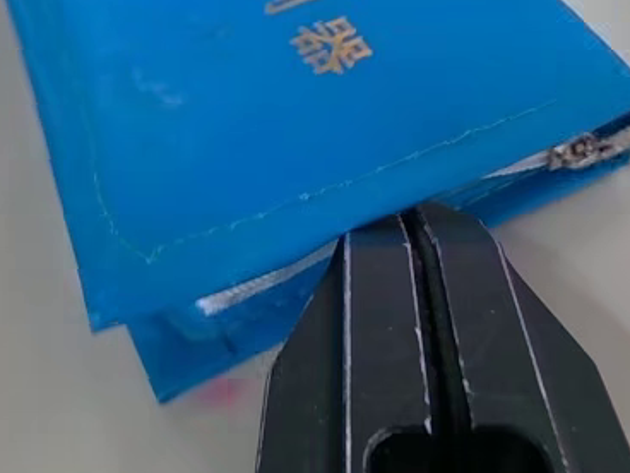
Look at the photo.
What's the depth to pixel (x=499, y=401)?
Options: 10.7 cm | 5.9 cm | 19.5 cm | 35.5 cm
5.9 cm
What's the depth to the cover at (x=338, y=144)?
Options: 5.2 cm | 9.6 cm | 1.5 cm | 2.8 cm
9.6 cm
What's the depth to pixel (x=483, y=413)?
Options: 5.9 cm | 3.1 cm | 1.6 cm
5.9 cm
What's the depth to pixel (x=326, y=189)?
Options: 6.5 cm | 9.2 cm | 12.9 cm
9.2 cm
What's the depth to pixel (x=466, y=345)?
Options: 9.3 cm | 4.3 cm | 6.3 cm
6.3 cm
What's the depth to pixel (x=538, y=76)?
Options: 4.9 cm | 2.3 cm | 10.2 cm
10.2 cm
